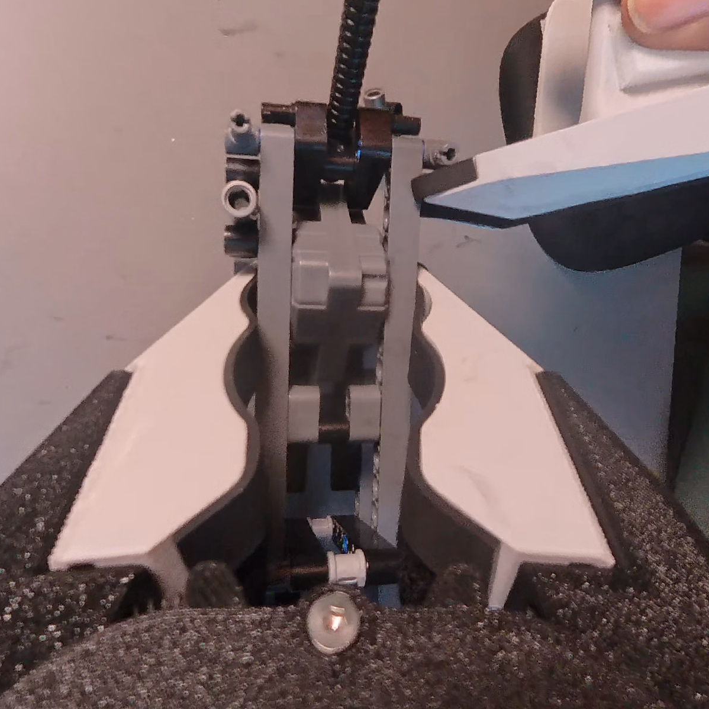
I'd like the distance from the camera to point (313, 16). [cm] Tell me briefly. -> Depth: 16.9cm.
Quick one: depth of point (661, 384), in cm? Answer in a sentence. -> Its depth is about 27.3cm.
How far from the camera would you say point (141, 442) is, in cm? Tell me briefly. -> Roughly 7.9cm from the viewpoint.
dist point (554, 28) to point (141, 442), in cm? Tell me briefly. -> Best guess: 14.7cm.
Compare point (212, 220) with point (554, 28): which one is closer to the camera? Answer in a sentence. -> That's point (554, 28).
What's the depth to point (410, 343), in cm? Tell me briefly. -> Somewhere near 12.3cm.
